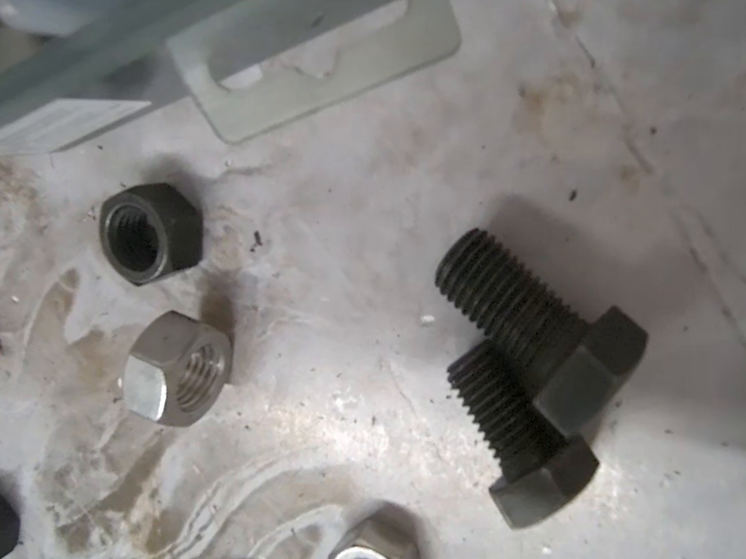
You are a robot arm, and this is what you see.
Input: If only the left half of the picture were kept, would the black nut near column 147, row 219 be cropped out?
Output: no
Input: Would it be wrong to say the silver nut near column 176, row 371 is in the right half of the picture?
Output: yes
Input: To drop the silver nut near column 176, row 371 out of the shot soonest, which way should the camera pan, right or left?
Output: right
